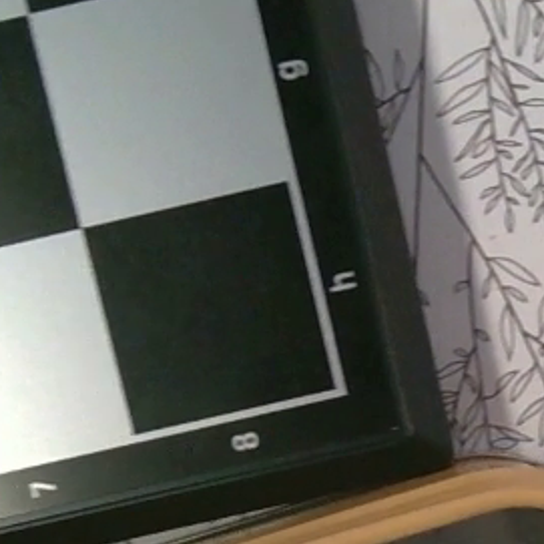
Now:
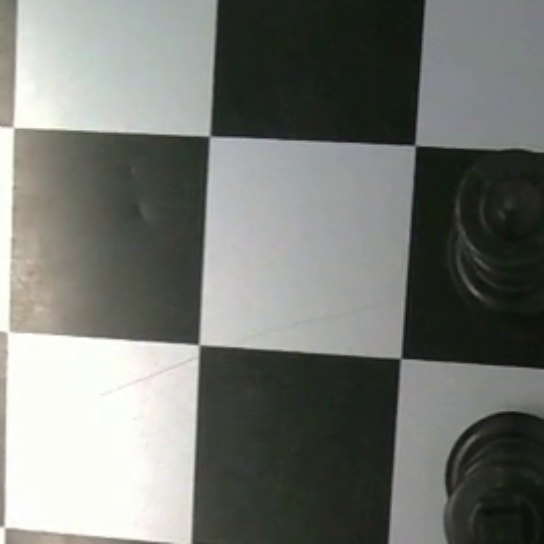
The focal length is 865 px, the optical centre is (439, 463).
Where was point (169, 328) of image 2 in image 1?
out of view
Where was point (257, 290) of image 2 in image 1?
out of view
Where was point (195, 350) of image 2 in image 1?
out of view
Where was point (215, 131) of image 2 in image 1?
out of view
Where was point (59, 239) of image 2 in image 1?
out of view
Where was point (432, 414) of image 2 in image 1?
out of view
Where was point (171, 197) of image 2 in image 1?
out of view
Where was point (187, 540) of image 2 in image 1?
out of view
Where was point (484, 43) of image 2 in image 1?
out of view
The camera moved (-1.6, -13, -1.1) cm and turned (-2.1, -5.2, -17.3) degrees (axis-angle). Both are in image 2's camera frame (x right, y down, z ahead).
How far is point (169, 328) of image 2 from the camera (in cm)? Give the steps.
Match in image 1: out of view, so can't triangulate
Depth by eye ≈ 13.4 cm
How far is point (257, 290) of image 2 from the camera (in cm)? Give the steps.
Match in image 1: out of view, so can't triangulate
Depth by eye ≈ 13.2 cm
